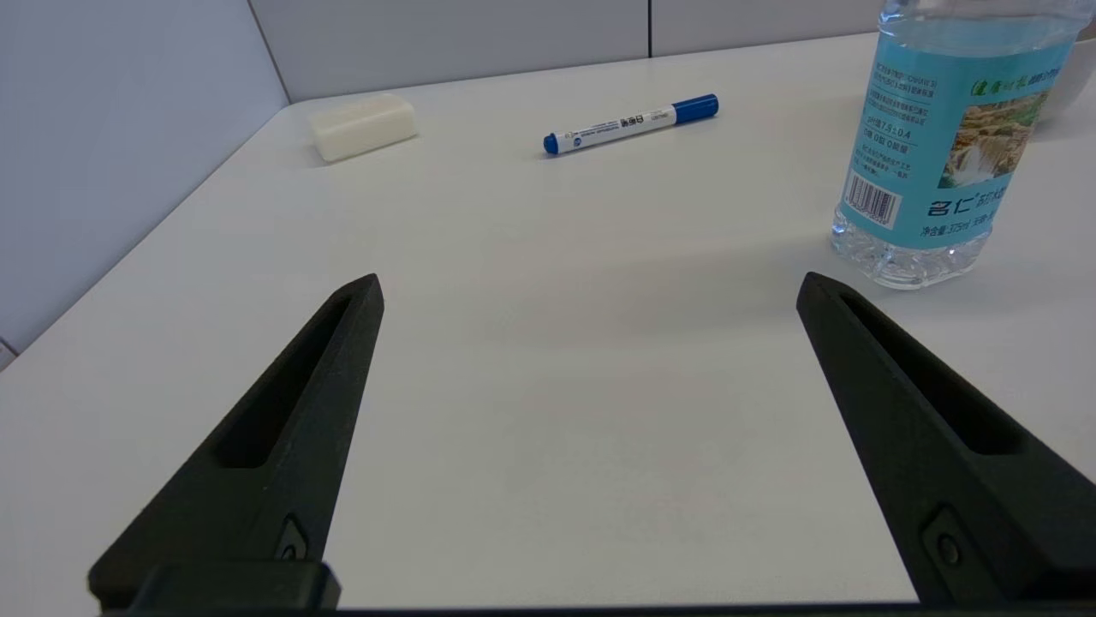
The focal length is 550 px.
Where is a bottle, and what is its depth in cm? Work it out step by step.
Position in the image: (941, 146)
Edges: (868, 85), (1020, 158)
Span in pixels = sqrt((1020 - 868)^2 + (158 - 85)^2) = 169 px
Physical span: about 6.6 cm
Depth = focal length * physical span / span in pixels = 550 * 6.6 / 169 = 21.5 cm
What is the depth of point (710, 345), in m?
0.25
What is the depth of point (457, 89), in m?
0.58
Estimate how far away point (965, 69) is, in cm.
19.8
